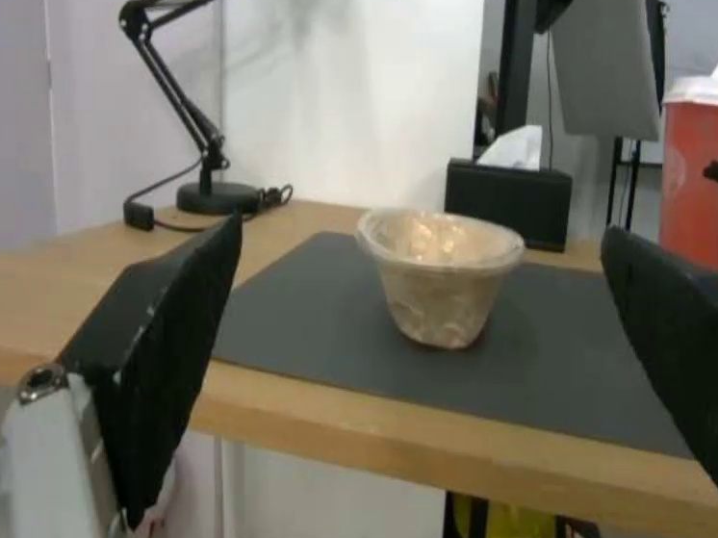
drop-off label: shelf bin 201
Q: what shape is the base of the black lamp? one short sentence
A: the lamp's base is round.
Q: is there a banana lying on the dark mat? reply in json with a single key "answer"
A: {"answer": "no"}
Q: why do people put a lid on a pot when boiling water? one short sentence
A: a lid traps heat so the water boils faster.
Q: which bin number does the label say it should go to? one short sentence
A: it should go to bin 201.
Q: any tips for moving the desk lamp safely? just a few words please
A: hold it by its base
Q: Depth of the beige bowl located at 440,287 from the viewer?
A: ~35.3 centimetres.
